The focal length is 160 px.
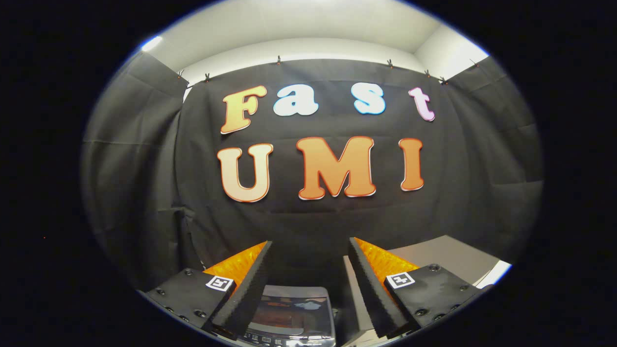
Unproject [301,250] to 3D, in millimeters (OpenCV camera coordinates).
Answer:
(-39, 492, 802)

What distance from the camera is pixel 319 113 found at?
33.55 inches

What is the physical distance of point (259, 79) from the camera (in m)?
0.915

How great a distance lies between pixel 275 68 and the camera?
922 mm

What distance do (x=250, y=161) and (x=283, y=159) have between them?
184 millimetres

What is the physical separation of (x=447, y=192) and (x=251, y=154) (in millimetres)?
1265

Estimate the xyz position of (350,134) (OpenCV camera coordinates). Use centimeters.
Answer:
(22.4, -23.8, 81.3)

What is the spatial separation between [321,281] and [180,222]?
984 mm

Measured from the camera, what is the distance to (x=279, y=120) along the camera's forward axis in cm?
85.1

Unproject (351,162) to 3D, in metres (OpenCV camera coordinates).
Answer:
(0.218, -0.066, 0.788)

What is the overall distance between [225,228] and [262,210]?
1.047ft

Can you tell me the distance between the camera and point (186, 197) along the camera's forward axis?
31.03 inches

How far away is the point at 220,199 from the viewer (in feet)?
2.775

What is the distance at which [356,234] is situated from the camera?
78.5 cm

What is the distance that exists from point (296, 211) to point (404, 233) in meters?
0.668

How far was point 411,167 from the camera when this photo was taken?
31.10 inches

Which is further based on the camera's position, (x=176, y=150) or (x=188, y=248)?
(x=176, y=150)

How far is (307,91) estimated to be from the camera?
87.8cm

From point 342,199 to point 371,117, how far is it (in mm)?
557

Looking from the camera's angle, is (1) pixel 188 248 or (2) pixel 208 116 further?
(2) pixel 208 116
